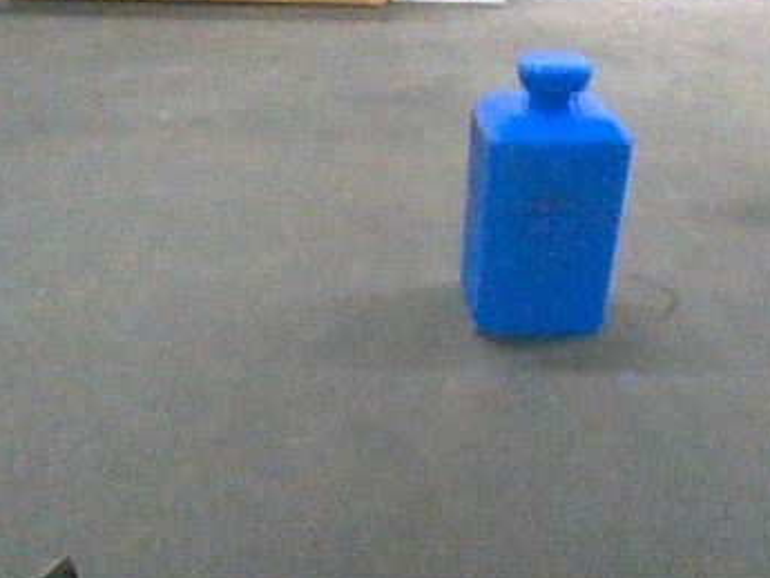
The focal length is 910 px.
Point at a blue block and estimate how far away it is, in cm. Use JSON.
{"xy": [547, 161], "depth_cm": 28.9}
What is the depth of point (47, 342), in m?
0.321
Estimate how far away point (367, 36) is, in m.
0.870
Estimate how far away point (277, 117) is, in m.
0.601
